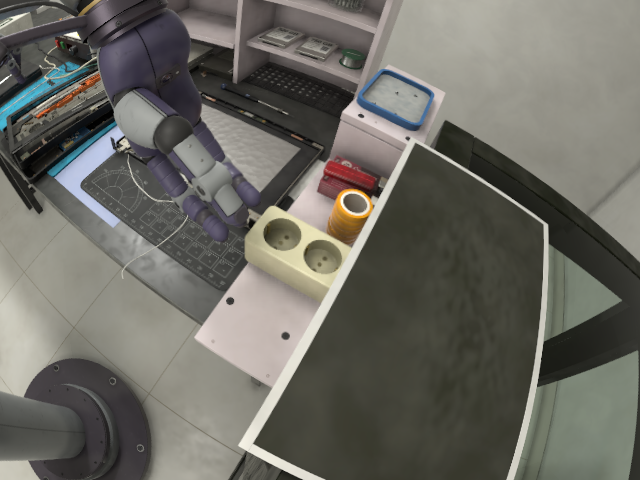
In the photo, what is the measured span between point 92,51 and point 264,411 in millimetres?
957

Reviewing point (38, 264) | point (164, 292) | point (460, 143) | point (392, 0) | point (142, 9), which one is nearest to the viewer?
point (142, 9)

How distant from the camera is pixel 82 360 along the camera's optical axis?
88.7 centimetres

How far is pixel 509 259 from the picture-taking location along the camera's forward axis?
0.886ft

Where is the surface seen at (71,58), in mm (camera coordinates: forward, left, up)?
(674, 744, 544)

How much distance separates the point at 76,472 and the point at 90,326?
0.552 meters

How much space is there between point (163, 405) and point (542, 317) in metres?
1.116

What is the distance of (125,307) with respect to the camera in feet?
3.519

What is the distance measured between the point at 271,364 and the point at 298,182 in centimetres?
33.9

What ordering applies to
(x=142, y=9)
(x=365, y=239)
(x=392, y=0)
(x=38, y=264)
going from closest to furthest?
(x=142, y=9), (x=365, y=239), (x=392, y=0), (x=38, y=264)

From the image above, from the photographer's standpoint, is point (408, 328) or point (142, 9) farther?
point (408, 328)

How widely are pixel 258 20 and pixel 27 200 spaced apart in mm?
1404

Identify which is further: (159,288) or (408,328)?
(159,288)

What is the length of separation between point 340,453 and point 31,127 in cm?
82.1

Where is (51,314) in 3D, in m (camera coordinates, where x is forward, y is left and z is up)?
(0.969, 1.065, -0.295)

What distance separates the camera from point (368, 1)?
56.3 cm

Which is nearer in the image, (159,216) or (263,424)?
(263,424)

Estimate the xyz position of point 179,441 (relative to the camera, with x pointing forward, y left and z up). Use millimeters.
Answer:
(874, 466, -668)

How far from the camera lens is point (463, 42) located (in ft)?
4.084

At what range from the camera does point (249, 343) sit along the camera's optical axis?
11.73 inches

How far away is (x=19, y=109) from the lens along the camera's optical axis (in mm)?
516

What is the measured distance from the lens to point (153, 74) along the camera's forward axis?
0.178m

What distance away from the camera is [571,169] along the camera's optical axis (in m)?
1.382
